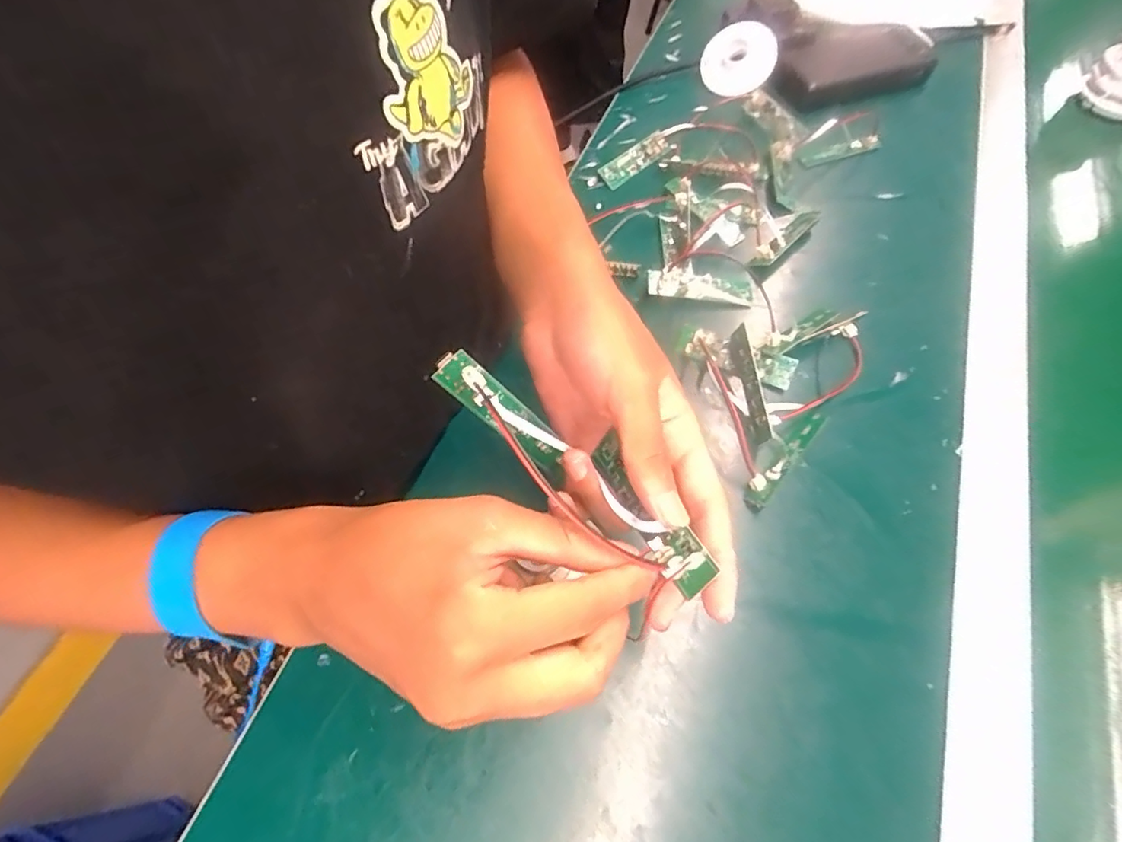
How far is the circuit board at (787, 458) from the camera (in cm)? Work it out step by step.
Edges: (815, 411), (749, 510)
Actual span ≈ 7.7 cm
Span in pixels = √((815 - 749)² + (510 - 411)²) = 119 px
Focal length ≈ 540 px
Depth = focal length · actual span / span in pixels = 540 · 7.7 / 119 = 34.9 cm
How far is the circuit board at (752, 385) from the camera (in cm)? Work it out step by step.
Edges: (734, 331), (761, 445)
Actual span ≈ 7.9 cm
Span in pixels = √((761 - 734)² + (445 - 331)²) = 117 px
Depth = focal length · actual span / span in pixels = 540 · 7.9 / 117 = 36.5 cm
